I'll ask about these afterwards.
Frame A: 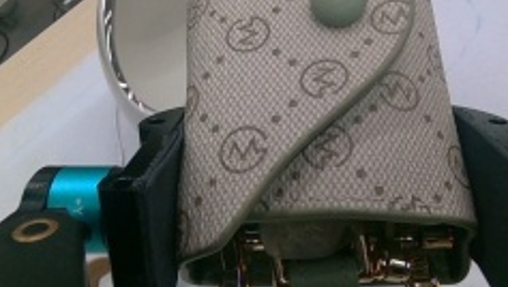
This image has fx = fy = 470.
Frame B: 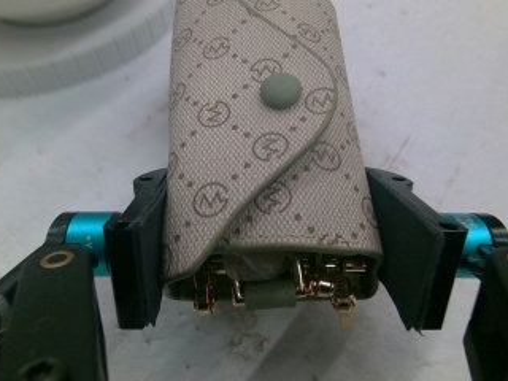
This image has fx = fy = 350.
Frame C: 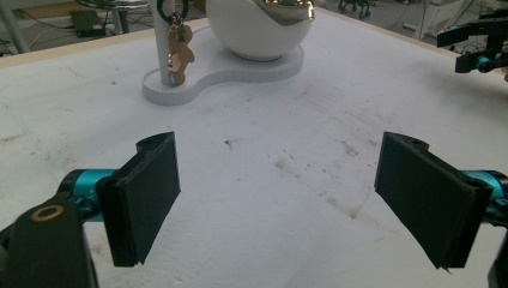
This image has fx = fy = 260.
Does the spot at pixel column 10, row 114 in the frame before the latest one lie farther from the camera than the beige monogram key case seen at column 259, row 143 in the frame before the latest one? Yes.
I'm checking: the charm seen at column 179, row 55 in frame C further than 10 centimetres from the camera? Yes.
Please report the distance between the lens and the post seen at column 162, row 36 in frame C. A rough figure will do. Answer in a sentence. Seen from the camera, the post seen at column 162, row 36 in frame C lies at a depth of 24 centimetres.
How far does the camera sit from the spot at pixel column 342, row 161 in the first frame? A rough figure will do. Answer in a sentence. The camera sees the spot at pixel column 342, row 161 in the first frame at a depth of 8 centimetres.
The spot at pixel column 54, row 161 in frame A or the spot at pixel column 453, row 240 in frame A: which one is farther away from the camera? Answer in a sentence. Comparing how far the spot at pixel column 54, row 161 in frame A and the spot at pixel column 453, row 240 in frame A are from the camera, the farther is the spot at pixel column 54, row 161 in frame A.
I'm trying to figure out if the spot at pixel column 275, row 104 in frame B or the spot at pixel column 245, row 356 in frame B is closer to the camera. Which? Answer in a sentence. Of the spot at pixel column 275, row 104 in frame B and the spot at pixel column 245, row 356 in frame B, the shallower in depth is the spot at pixel column 275, row 104 in frame B.
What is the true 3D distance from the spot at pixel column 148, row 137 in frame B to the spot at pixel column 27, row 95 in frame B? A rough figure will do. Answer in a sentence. The straight-line distance between the spot at pixel column 148, row 137 in frame B and the spot at pixel column 27, row 95 in frame B is 7 centimetres.
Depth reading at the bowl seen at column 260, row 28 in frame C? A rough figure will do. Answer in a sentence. The bowl seen at column 260, row 28 in frame C appears at a camera distance of 29 centimetres.
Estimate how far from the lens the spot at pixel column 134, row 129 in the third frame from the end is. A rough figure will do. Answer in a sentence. The spot at pixel column 134, row 129 in the third frame from the end is at a depth of 28 centimetres.
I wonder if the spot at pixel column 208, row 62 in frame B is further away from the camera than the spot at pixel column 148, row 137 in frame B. No.
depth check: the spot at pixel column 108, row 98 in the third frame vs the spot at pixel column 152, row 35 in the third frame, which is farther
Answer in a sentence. Ranking the spot at pixel column 108, row 98 in the third frame and the spot at pixel column 152, row 35 in the third frame by depth, the farther comes out as the spot at pixel column 152, row 35 in the third frame.
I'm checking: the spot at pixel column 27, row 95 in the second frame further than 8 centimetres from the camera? Yes.
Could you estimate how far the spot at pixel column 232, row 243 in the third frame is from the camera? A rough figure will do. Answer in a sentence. The distance between the lens and the spot at pixel column 232, row 243 in the third frame is 17 centimetres.
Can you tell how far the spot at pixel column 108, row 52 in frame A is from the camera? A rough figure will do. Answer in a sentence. From where the picture was taken, the spot at pixel column 108, row 52 in frame A is about 18 centimetres away.
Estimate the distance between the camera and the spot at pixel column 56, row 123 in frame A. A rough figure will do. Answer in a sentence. From where the picture was taken, the spot at pixel column 56, row 123 in frame A is about 30 centimetres away.
